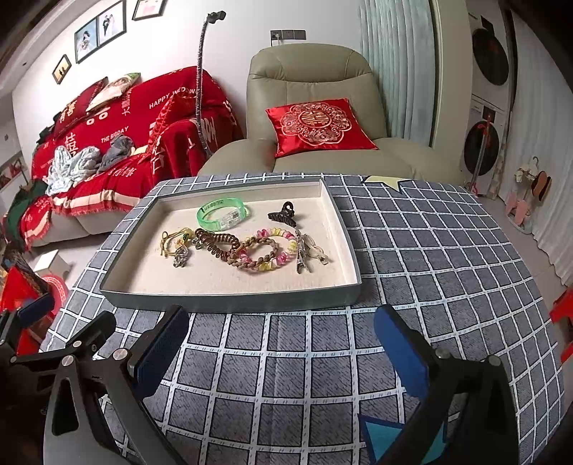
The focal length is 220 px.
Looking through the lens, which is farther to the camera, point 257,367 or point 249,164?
point 249,164

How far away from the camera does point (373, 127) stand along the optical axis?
1.002m

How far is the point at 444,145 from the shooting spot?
86.8 cm

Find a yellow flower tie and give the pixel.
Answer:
[176, 239]

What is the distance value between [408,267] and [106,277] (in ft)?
1.212

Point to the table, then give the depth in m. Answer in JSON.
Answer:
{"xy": [429, 250], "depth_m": 0.249}

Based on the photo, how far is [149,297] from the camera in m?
0.189

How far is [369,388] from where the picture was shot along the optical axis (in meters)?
0.142

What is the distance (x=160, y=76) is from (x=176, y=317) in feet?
5.805

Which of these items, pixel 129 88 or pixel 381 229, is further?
pixel 129 88

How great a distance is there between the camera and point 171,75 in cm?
104.2

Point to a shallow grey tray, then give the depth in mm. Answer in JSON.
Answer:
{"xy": [229, 298], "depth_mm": 187}

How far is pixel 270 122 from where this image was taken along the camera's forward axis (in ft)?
3.280

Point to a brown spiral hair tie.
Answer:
(216, 245)

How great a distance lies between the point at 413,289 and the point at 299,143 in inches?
28.72

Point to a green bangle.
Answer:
[222, 213]

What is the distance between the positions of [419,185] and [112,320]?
525 mm

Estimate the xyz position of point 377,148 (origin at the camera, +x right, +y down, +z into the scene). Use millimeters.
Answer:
(388, -384, 763)

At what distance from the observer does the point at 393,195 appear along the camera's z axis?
356mm

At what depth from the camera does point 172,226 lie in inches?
12.69

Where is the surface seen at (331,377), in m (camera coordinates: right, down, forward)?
(0.042, 0.109, 0.154)

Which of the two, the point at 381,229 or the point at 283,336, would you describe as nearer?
the point at 283,336
